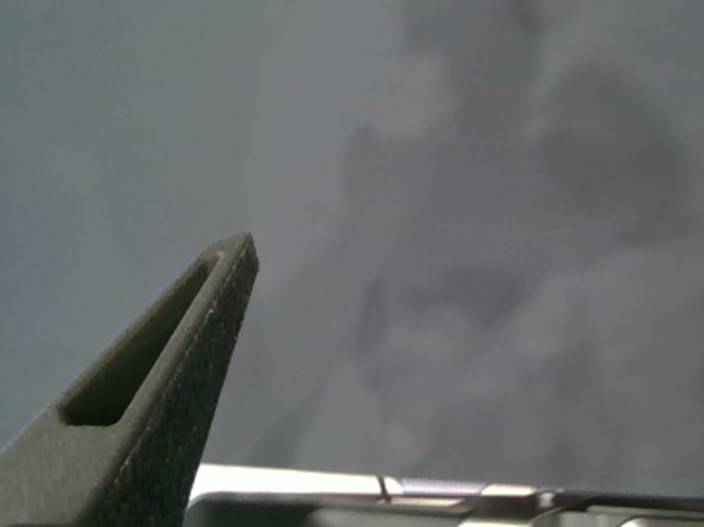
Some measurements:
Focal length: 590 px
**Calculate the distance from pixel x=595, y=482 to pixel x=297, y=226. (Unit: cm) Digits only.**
24.0

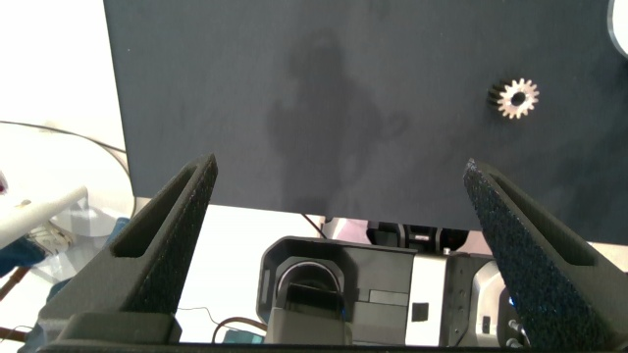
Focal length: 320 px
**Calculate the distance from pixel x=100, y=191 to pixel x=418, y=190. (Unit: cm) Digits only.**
117.6

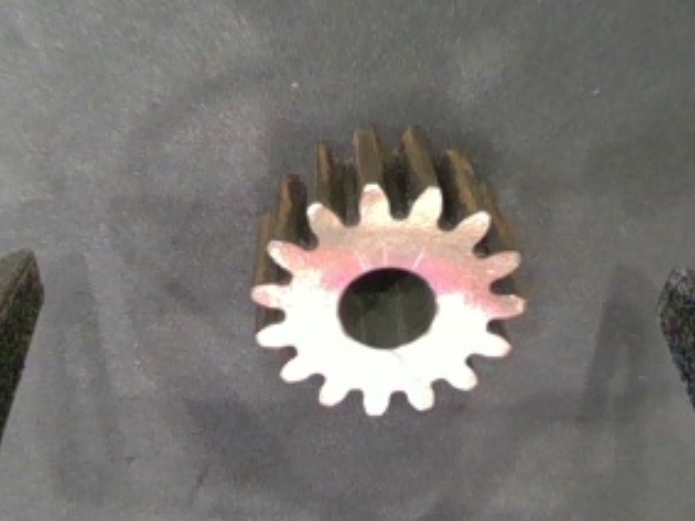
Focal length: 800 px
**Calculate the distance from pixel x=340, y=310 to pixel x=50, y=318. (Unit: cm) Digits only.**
6.1

